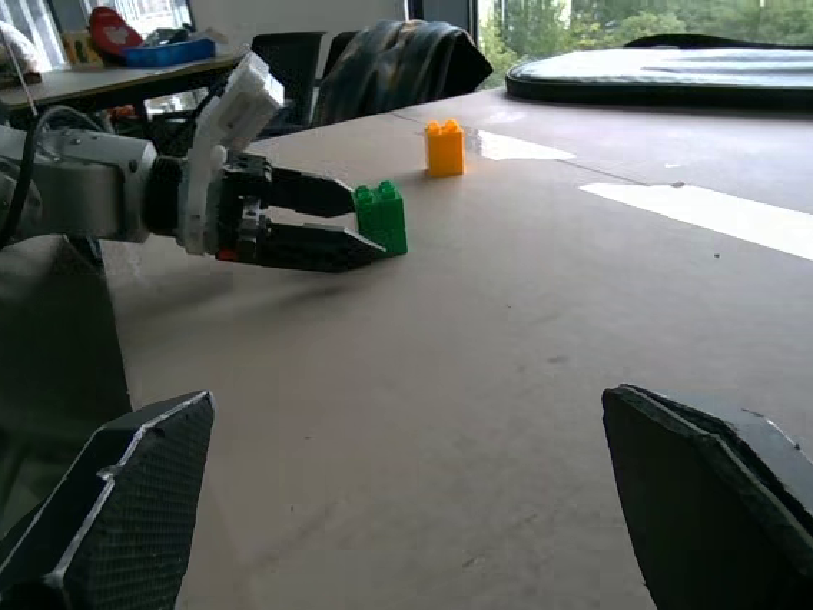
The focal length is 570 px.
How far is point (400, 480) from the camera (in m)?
0.213
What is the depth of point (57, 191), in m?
0.325
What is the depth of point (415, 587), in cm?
17.5
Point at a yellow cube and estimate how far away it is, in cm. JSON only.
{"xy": [442, 148], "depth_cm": 49.9}
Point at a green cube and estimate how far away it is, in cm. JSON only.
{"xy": [382, 216], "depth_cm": 36.1}
